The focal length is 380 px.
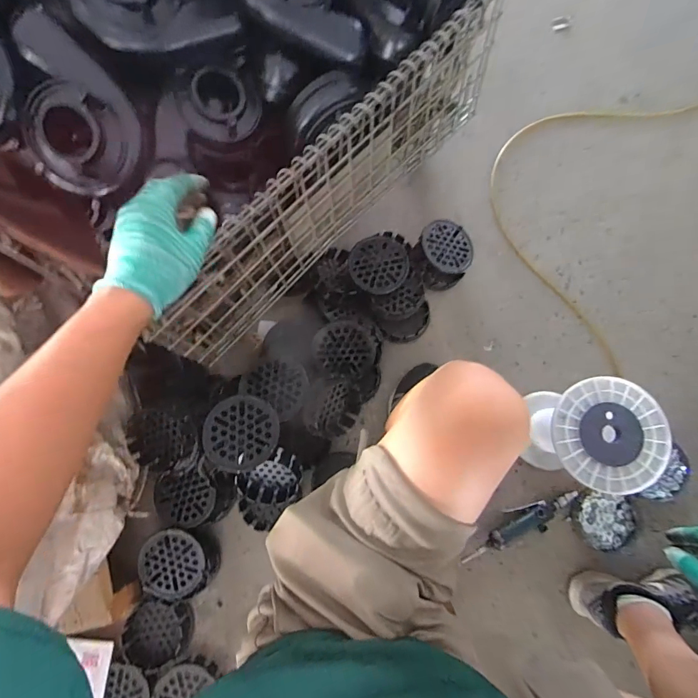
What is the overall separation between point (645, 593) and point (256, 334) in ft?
3.080

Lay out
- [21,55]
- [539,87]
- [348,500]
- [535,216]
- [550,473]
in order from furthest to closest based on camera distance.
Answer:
1. [539,87]
2. [535,216]
3. [550,473]
4. [21,55]
5. [348,500]

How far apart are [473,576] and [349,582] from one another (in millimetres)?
551

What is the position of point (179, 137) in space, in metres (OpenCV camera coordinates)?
(-0.249, -0.310, 0.551)

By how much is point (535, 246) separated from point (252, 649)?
967 mm

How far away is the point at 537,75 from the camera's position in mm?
1101

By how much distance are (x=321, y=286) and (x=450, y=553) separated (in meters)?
0.589

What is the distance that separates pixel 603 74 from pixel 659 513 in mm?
1074

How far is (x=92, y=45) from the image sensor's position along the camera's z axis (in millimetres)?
528

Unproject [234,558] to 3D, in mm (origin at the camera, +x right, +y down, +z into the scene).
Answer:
(-244, 448, 804)

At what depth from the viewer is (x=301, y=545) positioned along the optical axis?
416 mm

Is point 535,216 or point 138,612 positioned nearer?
point 138,612

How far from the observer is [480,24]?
0.633 meters

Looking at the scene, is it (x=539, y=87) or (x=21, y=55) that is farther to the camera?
(x=539, y=87)

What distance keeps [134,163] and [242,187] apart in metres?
0.145

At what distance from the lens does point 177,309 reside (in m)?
0.551

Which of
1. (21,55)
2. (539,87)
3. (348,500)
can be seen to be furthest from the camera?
(539,87)

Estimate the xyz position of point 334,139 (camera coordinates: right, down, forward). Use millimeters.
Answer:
(-21, -300, 538)

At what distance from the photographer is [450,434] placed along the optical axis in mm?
370

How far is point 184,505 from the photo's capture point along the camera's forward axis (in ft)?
2.551

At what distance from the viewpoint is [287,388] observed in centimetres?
75.6

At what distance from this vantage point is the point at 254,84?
0.561 m
